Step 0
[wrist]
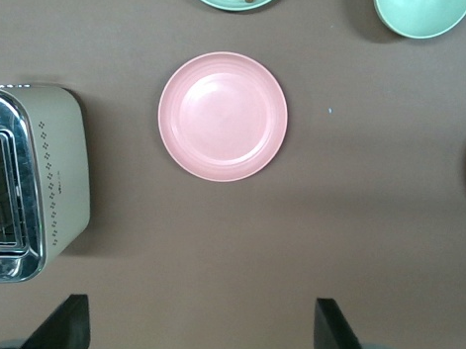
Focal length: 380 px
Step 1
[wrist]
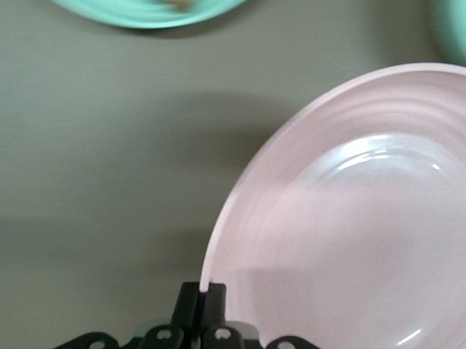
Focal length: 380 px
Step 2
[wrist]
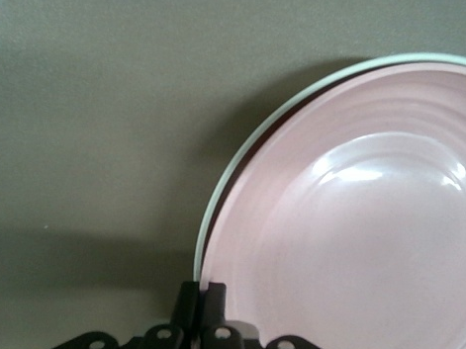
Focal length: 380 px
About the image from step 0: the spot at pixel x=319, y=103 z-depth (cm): 60.3
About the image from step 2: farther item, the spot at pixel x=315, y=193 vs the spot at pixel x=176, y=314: spot at pixel x=315, y=193
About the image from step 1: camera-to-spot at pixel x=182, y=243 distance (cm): 29.0
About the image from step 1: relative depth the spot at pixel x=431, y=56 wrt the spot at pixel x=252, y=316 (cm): 9.3
